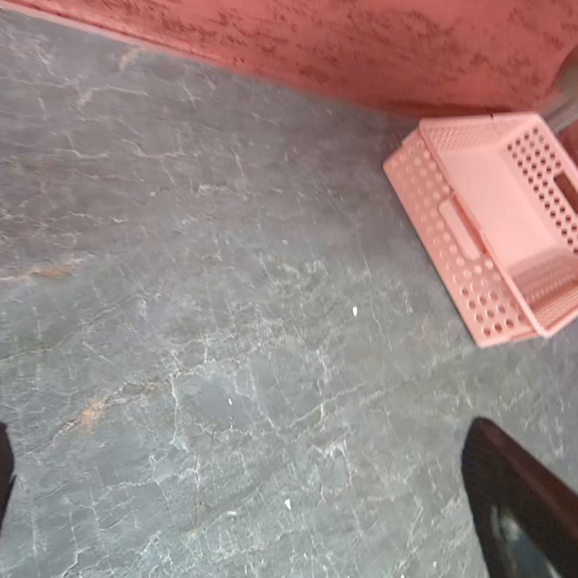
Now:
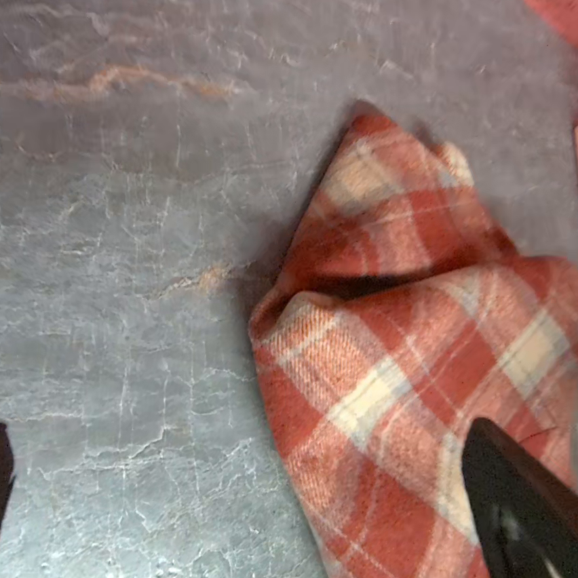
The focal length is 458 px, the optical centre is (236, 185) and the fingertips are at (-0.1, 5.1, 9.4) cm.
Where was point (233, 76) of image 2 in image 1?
[71, 251]
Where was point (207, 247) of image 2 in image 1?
[81, 390]
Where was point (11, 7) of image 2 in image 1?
out of view
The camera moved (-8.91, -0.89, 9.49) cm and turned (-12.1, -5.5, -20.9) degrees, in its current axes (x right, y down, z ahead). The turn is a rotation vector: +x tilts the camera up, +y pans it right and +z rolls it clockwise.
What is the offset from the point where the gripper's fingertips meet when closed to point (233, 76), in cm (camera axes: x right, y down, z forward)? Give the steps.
Match in image 1: (71, 251)
Lens distortion: small
Corrected for the turn = (71, 251) rotated by (12.1, 5.5, 20.9) degrees = (123, 102)
Parallax in x = 123 - 233 = -110 px
Pixels from centre = 123 - 236 = -113 px
Depth = (focal length × move right - pixels from centre × move ahead) / parallax = (458 × (-8.91) - (-113) × 9.49) / (-110) = (-4080.78 - (-1072.37)) / (-110) = -3008.41 / (-110) = 27.3 cm
Right of the camera ≈ -0.2 cm
Down from the camera ≈ -6.1 cm
Offset = (right, down, depth) - fingertips = (-0.2, -6.1, 27.3) - (-0.1, 5.1, 9.4) = (-0.1, -11.2, 17.9) cm
If I closed now, would that point be between the fingertips? no
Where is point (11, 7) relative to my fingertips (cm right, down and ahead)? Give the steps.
Match in image 1: out of view, so can't triangulate
Depth by eye ≈ 21.8 cm
Right of the camera ≈ -10.8 cm
Down from the camera ≈ -7.9 cm
Offset = (right, down, depth) - fingertips = (-10.8, -7.9, 21.8) - (-0.1, 5.1, 9.4) = (-10.7, -13.0, 12.4) cm
If I closed now, would that point be between the fingertips? no
